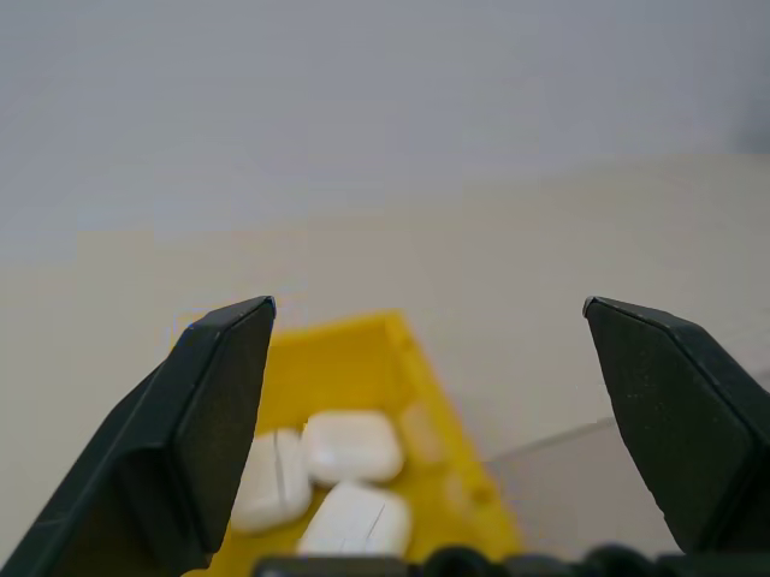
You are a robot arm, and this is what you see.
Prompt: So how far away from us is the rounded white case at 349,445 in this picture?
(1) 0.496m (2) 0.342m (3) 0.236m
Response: 3

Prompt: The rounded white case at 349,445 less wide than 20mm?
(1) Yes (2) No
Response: 2

